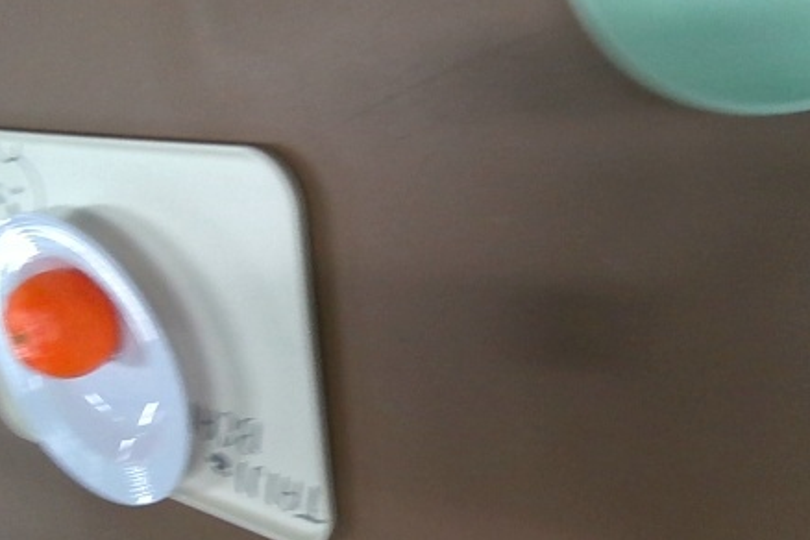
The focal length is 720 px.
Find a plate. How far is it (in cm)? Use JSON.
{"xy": [113, 426], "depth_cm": 56.1}
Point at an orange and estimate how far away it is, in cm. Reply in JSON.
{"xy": [60, 315], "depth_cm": 46.9}
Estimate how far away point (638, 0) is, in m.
0.236
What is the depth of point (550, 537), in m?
0.386
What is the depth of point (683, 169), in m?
0.282
